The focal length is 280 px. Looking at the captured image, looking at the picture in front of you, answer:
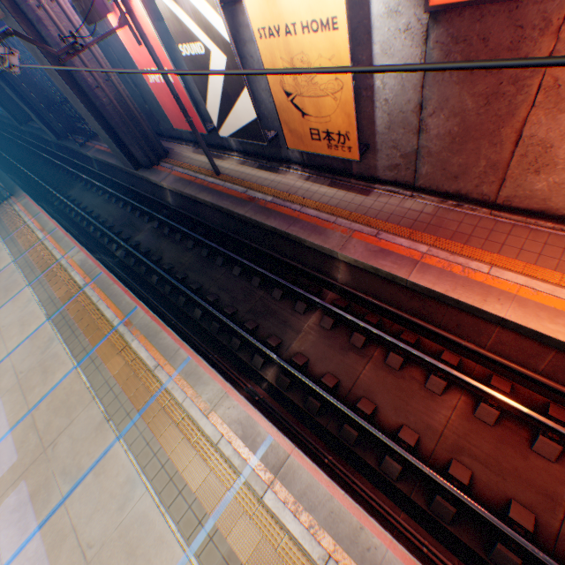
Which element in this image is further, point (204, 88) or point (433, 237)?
point (204, 88)

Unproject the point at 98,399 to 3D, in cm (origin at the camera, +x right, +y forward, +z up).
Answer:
(-489, 750, -311)

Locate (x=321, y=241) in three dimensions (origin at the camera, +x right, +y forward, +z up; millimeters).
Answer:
(1160, 8344, 1212)

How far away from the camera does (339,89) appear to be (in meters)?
6.56

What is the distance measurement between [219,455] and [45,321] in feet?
28.0

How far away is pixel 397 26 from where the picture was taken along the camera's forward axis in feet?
18.2

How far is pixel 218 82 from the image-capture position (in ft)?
29.3

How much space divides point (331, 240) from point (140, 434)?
693cm

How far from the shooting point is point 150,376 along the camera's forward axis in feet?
24.3

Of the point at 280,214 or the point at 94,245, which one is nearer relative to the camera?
the point at 280,214

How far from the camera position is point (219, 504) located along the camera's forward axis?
5.34 metres

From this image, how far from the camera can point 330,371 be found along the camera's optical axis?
7.37 meters

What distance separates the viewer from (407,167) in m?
7.76

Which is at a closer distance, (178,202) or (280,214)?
(280,214)

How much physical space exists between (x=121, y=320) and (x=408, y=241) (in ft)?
29.1

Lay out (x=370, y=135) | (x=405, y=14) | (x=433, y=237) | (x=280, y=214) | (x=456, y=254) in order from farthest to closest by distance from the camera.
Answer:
(x=280, y=214) > (x=370, y=135) > (x=433, y=237) > (x=456, y=254) > (x=405, y=14)

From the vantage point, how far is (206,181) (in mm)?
12305

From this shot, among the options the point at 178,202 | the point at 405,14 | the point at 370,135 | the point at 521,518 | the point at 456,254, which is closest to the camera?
the point at 521,518

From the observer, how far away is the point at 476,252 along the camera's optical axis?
668 cm

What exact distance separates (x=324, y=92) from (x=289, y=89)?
113 cm

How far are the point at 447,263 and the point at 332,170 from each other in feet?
16.3

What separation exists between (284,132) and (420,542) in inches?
402

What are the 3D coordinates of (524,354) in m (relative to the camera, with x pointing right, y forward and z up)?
(5.11, 5.96, -1.52)
